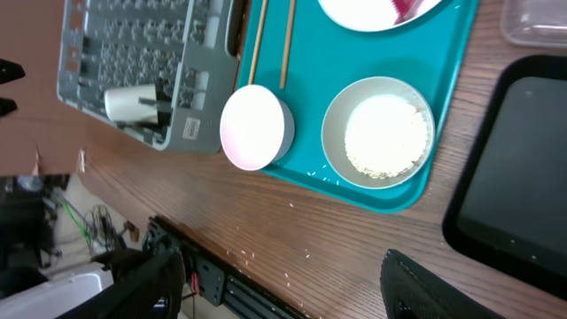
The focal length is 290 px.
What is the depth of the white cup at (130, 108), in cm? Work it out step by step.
Actual size ≈ 6.2 cm
Opposite edges: (129, 87), (132, 121)
Apparent size = sqrt((132 - 129)^2 + (121 - 87)^2) = 34 px
Distance from the camera = focal length * actual size / apparent size = 290 * 6.2 / 34 = 52.9 cm
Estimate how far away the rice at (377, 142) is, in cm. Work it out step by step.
Actual size ≈ 9.6 cm
Opposite edges: (354, 166), (414, 107)
Apparent size = sqrt((414 - 354)^2 + (166 - 107)^2) = 84 px
Distance from the camera = focal length * actual size / apparent size = 290 * 9.6 / 84 = 33.1 cm
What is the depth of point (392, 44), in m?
0.34
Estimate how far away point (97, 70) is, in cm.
72.5
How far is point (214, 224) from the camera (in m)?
0.52
